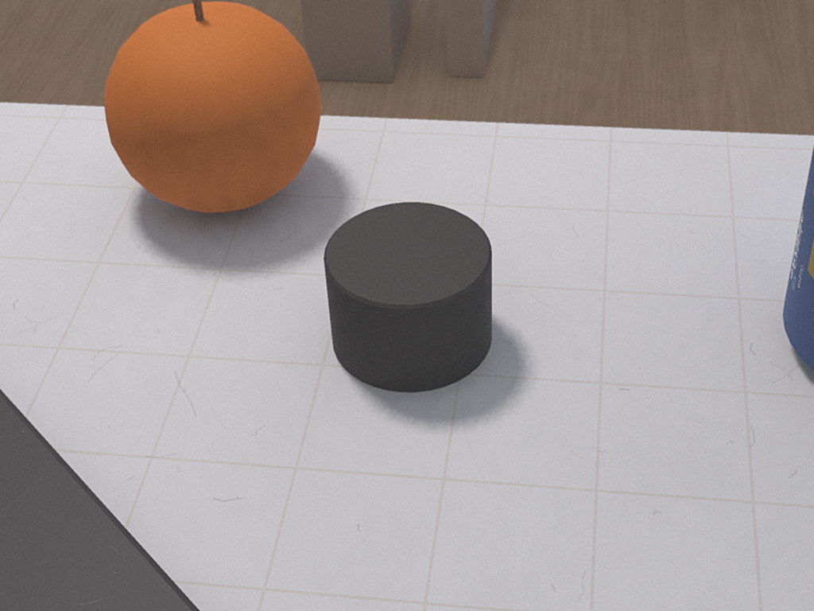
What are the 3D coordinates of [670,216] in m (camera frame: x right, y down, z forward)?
(0.082, -0.028, 0.424)

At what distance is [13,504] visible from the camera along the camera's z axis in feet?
1.084

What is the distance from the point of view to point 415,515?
338mm

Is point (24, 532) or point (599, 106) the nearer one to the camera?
point (24, 532)

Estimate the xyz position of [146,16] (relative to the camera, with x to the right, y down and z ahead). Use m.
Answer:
(-0.403, -0.448, 2.113)

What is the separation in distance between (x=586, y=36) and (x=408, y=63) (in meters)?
0.268

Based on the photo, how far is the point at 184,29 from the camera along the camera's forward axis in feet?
1.317

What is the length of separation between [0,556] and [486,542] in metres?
0.115

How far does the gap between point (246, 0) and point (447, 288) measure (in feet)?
6.117

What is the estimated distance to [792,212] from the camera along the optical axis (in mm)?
423

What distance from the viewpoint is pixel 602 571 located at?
1.060 ft

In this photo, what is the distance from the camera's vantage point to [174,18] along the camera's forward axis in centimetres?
40.7

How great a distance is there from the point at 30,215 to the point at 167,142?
2.68 inches

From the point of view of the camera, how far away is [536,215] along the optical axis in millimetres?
427

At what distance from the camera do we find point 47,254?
42.3 cm

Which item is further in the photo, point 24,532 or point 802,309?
point 802,309

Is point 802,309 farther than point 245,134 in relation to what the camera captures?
No
